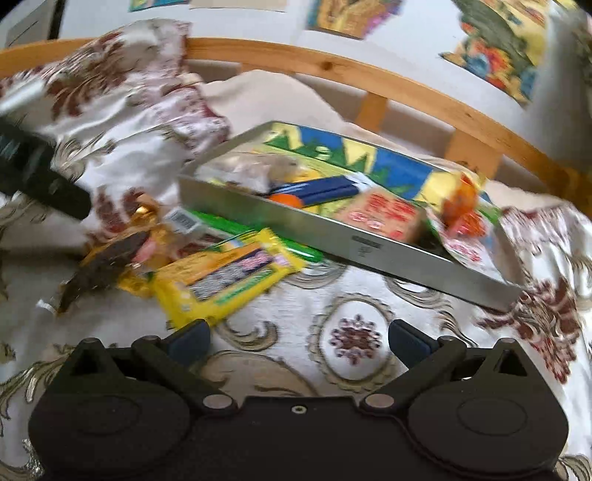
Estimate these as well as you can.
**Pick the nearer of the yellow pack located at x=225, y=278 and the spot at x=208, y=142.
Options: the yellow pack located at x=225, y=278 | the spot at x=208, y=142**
the yellow pack located at x=225, y=278

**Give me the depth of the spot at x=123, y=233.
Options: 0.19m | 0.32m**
0.19m

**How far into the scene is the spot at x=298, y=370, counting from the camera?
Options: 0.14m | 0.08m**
0.14m

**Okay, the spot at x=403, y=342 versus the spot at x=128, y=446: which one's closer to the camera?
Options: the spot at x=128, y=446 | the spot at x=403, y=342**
the spot at x=128, y=446

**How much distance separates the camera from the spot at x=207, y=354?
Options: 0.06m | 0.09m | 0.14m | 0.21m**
0.14m

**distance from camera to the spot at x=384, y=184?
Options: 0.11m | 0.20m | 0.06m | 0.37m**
0.37m

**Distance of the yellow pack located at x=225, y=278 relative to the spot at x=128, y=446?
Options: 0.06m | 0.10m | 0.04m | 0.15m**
0.15m

